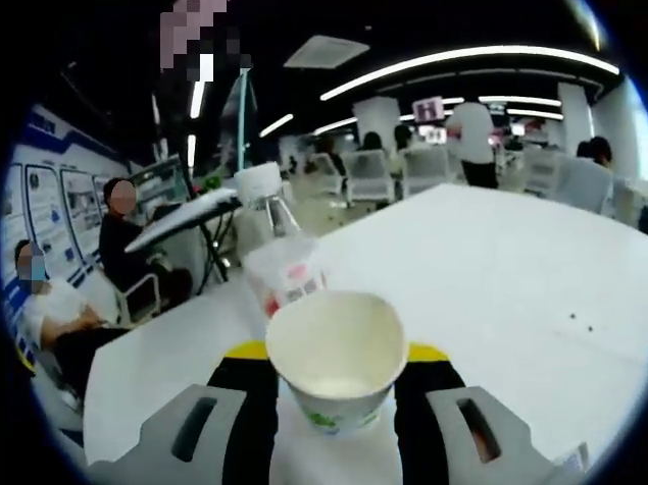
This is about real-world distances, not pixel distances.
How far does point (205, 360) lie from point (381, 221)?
45.1 cm

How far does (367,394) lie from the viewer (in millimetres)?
62

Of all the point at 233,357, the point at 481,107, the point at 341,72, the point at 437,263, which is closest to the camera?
the point at 233,357

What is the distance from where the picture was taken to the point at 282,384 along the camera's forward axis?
16.8 centimetres

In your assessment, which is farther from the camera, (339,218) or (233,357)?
(339,218)

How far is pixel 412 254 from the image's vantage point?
0.335m

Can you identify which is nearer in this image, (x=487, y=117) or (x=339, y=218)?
(x=487, y=117)

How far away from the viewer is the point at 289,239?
0.499 feet

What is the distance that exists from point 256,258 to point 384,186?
200.8 centimetres

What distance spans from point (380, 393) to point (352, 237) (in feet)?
1.284

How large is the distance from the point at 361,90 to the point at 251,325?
18.160 ft

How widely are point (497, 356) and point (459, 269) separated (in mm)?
156

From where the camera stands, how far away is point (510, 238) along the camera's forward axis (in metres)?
0.294

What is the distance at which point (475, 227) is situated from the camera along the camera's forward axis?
0.368 metres

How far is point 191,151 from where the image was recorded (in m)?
3.603

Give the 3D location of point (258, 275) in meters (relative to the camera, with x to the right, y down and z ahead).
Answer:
(-0.047, 0.024, 0.149)

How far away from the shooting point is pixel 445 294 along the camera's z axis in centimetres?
23.0

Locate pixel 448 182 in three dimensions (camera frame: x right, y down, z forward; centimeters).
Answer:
(113.2, -55.4, 169.4)

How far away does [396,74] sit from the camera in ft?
11.998

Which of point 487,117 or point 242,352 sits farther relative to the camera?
point 487,117

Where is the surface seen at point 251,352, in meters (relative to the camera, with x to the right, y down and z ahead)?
(-0.034, 0.050, 0.087)

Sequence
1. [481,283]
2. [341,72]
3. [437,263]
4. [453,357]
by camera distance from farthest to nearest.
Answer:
[341,72] → [437,263] → [481,283] → [453,357]

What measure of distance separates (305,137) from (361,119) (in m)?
1.420
